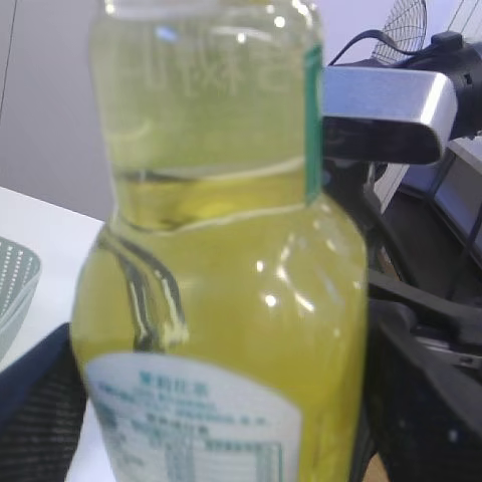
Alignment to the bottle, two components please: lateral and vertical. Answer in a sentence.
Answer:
Centering the claw on the bottle means moving it 0.2 centimeters to the left and 2.8 centimeters up.
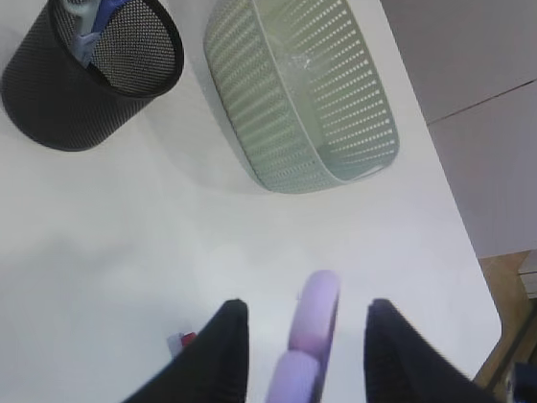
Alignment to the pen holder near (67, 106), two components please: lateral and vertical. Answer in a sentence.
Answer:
Centering the claw on the pen holder means moving it 14.6 centimeters to the left and 2.7 centimeters up.
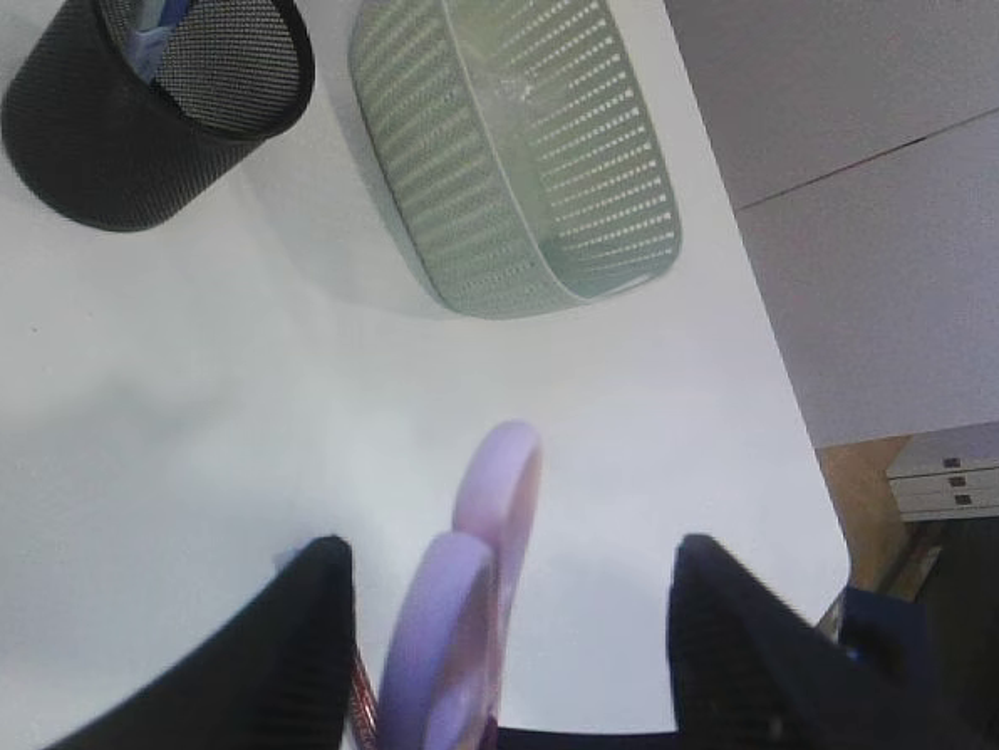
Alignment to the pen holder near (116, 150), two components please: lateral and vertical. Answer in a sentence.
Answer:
Centering the claw on the pen holder means moving it 14.1 centimeters to the left and 4.1 centimeters up.
